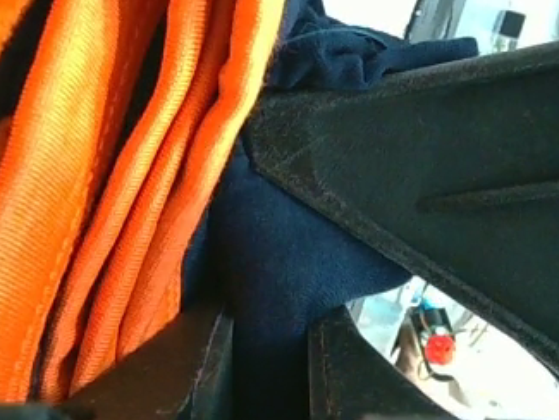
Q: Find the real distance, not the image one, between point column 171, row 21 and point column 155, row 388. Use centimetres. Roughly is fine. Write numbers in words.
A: Five centimetres.
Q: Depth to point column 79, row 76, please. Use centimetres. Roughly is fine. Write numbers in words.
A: Eight centimetres.
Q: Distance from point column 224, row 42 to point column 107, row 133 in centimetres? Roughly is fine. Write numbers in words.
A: Two centimetres.
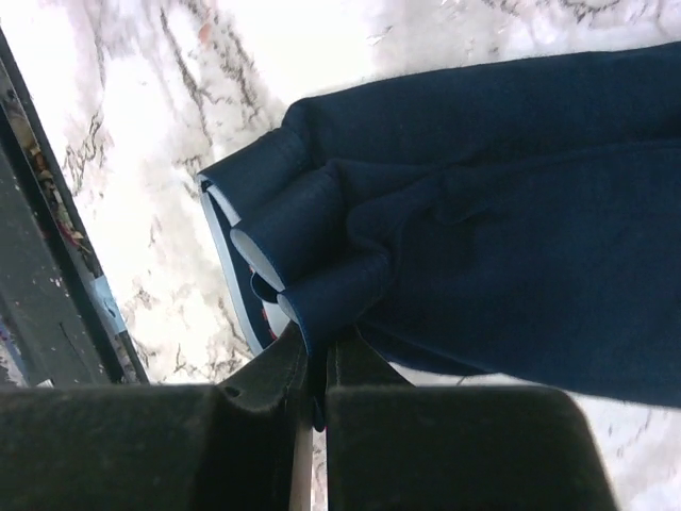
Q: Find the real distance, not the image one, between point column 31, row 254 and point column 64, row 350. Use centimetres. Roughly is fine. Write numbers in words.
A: Six centimetres.
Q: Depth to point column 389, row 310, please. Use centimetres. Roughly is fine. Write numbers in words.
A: Fourteen centimetres.
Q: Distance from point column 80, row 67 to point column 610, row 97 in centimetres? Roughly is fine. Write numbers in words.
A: Nineteen centimetres.
